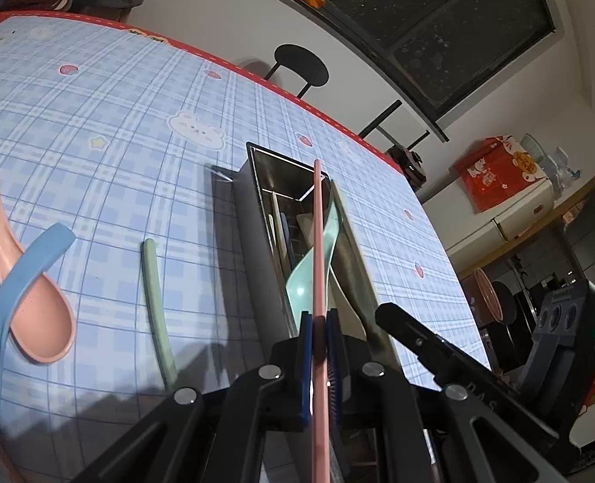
The steel tray located at <360, 274> is at a depth of 8 in.
The actual distance between the spot at <319, 461> and the spot at <428, 154> is close to 77 in.
Comparing the spot at <179, 174> and the spot at <324, 137>, the smaller distance from the camera belongs to the spot at <179, 174>.
Measured from the camera, the spot at <391, 281> is 13 in away.
The photo places the spot at <92, 191> at a depth of 6 in.
Measured from the camera, the spot at <428, 154> sits behind the spot at <319, 461> by 63 in.
In the real scene, the steel tray located at <360, 274> and the spot at <324, 137> are separated by 13 in, point to point.
From the viewpoint of this photo, the spot at <194, 111> is 10 in away.
